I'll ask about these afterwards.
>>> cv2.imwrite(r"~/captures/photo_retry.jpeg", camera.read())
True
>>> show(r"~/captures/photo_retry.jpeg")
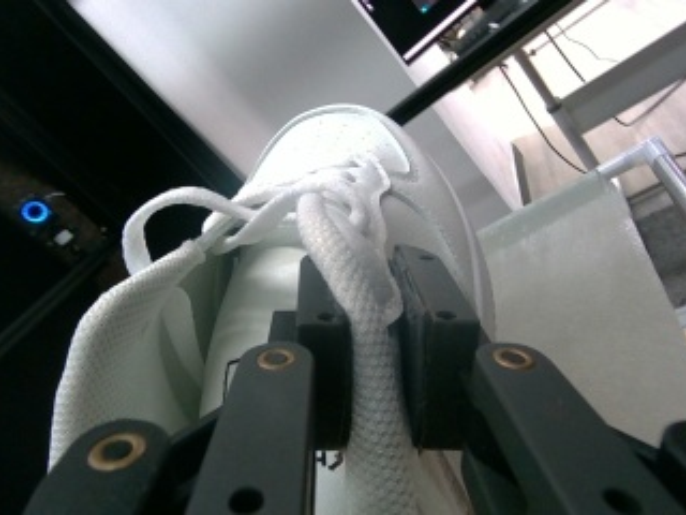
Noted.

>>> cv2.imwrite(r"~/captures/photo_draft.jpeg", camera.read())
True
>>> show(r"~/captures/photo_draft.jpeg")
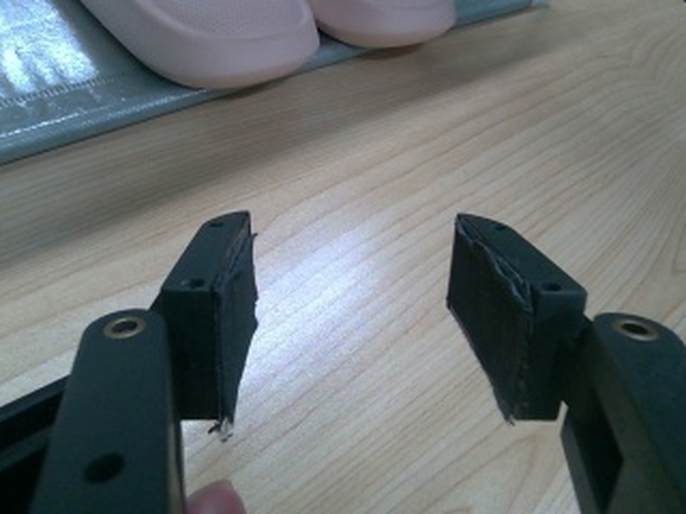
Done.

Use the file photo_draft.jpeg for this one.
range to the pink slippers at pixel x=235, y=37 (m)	0.19
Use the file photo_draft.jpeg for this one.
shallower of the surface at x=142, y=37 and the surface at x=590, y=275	surface at x=142, y=37
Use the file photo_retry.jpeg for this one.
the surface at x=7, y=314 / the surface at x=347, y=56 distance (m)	1.20
